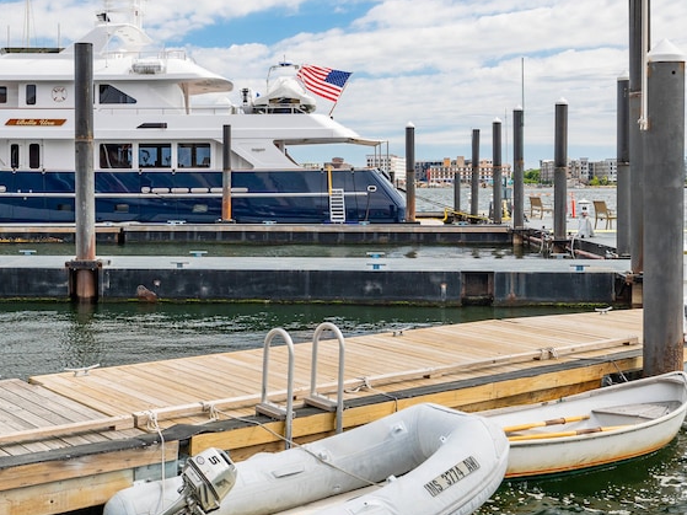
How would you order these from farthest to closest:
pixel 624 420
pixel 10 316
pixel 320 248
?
pixel 320 248 → pixel 10 316 → pixel 624 420

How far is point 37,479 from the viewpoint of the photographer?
540 cm

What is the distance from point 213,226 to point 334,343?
18619 millimetres

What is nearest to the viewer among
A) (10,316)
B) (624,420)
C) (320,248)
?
(624,420)

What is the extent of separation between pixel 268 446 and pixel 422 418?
1060 mm

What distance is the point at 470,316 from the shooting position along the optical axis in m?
15.5

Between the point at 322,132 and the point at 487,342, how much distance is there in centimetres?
2155

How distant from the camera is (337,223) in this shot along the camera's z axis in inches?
1194

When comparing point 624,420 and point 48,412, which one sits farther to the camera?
point 624,420

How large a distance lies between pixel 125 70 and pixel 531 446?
25.0 metres

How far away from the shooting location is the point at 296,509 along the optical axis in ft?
19.6

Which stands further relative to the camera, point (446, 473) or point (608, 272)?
point (608, 272)

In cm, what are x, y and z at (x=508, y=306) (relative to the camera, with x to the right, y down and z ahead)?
(270, 82, 1634)

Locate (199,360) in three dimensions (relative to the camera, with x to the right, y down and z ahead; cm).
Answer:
(-129, 92, 856)

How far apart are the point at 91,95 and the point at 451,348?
9588mm

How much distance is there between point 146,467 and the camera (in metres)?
5.92

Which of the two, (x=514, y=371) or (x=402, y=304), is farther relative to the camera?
(x=402, y=304)

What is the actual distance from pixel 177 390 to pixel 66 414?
1.06 m

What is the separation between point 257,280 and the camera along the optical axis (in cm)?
1637

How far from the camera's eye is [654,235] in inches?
338

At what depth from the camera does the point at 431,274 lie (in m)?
16.4

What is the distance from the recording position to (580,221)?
78.5ft

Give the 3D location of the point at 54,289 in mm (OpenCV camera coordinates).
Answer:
(-4964, 547, 16246)
